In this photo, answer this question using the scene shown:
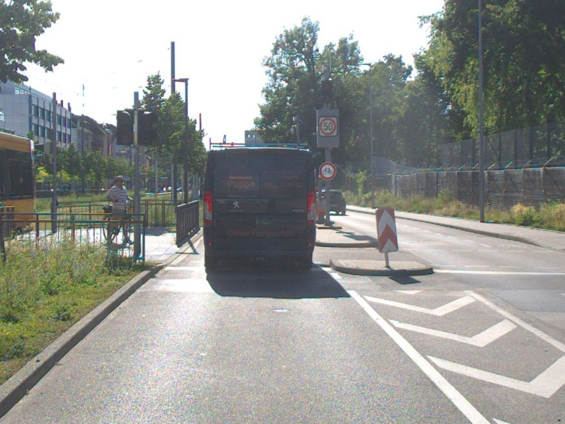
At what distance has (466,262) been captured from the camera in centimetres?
1761

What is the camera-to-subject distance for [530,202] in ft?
114

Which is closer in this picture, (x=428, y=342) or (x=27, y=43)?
(x=428, y=342)

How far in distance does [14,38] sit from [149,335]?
656 centimetres

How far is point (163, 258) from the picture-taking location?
1749 cm

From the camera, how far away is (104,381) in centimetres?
658

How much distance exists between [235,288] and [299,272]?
2.48 meters

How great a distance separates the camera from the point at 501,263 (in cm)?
1758

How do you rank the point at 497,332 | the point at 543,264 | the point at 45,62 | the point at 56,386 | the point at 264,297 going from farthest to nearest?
the point at 543,264 → the point at 45,62 → the point at 264,297 → the point at 497,332 → the point at 56,386

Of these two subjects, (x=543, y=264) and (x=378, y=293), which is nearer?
(x=378, y=293)

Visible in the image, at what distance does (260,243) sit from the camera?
1461cm

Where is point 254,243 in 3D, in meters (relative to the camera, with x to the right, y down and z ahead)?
(-0.48, 0.52, 14.60)

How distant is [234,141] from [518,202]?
2220 centimetres

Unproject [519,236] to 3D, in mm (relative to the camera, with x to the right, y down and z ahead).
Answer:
(7160, 696, 25833)

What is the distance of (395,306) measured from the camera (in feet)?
36.1

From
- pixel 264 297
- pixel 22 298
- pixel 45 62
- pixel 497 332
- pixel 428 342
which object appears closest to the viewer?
pixel 428 342

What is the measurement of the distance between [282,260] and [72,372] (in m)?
8.47

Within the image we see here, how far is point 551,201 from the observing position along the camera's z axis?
31.8 meters

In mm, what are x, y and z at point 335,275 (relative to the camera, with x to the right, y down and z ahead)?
(918, 1045, 14748)

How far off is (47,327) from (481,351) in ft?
14.0

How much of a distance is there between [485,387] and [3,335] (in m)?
4.39

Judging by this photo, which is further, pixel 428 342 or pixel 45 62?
pixel 45 62

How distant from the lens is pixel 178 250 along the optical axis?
19.7 metres
